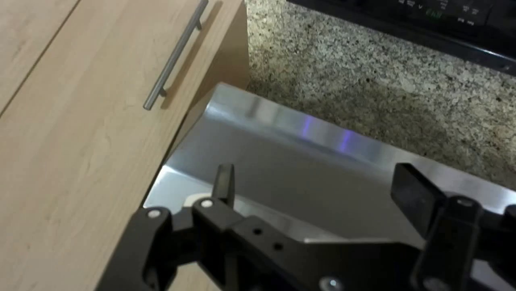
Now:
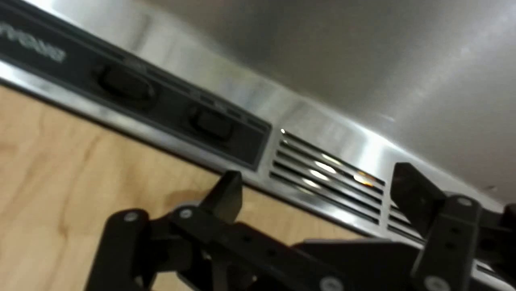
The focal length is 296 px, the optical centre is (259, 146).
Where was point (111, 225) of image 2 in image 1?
on the gripper
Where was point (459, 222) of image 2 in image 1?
on the gripper
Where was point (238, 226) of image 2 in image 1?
on the gripper
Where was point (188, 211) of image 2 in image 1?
on the gripper
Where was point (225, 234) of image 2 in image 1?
on the gripper
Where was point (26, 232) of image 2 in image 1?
out of view
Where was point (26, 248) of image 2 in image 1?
out of view
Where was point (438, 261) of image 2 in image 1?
on the gripper
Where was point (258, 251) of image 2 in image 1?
on the gripper
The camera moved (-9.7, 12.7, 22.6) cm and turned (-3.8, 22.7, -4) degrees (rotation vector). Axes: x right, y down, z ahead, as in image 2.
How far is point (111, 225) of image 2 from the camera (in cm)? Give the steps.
Match in image 1: it moves with the camera, so can't triangulate
Depth by eye: about 10.1 cm
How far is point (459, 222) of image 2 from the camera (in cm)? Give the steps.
Match in image 1: it moves with the camera, so can't triangulate
Depth by eye: about 9.8 cm
